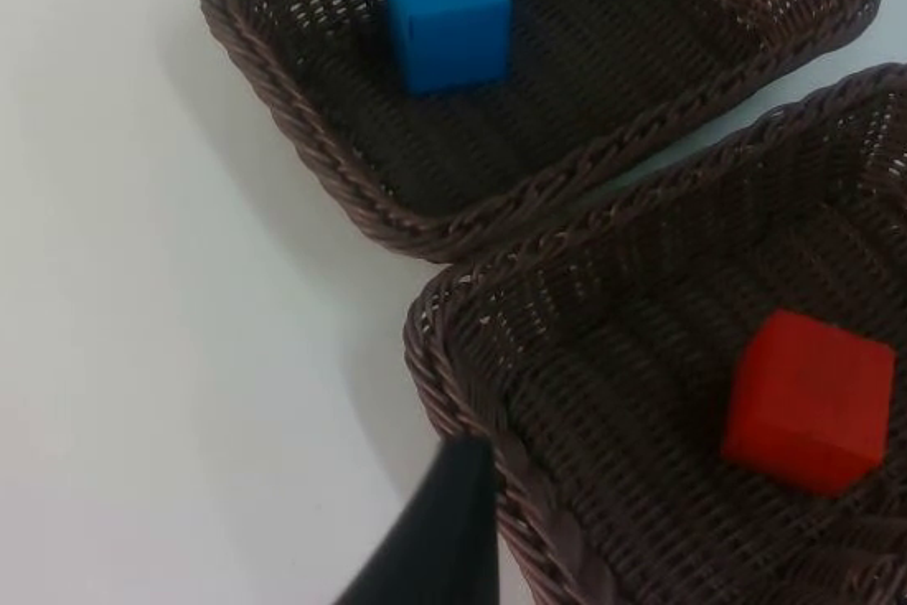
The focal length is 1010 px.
[request] Does the red cube measure wider than 4 centimetres across?
[reply] yes
